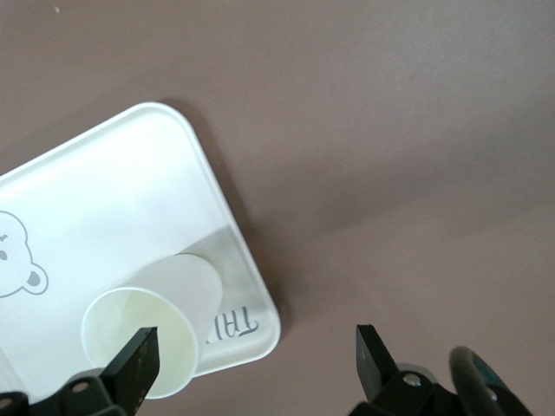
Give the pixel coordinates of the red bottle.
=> Not in this picture
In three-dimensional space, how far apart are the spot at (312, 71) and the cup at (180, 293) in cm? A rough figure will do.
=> 17 centimeters
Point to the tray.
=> (104, 217)
